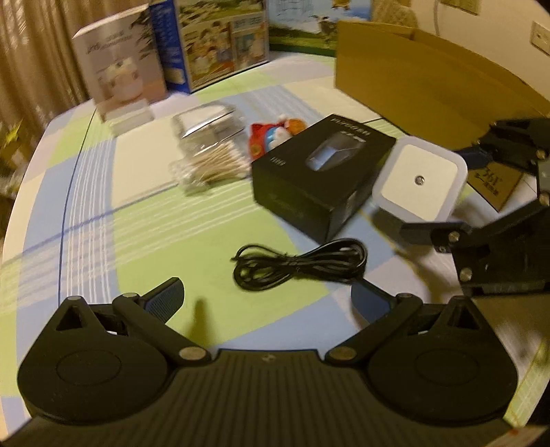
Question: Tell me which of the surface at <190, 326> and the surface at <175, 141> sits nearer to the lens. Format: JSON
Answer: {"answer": "surface at <190, 326>"}

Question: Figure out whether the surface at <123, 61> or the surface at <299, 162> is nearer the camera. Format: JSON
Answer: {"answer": "surface at <299, 162>"}

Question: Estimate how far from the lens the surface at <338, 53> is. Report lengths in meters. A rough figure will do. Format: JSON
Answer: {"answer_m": 0.34}

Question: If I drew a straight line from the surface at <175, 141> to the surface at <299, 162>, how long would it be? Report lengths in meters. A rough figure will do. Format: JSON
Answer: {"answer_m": 0.19}

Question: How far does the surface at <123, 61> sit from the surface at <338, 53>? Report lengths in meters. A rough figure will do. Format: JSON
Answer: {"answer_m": 0.35}

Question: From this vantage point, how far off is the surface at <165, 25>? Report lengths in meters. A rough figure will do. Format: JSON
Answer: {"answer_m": 0.31}

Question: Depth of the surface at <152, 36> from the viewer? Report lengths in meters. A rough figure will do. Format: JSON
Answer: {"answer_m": 0.30}

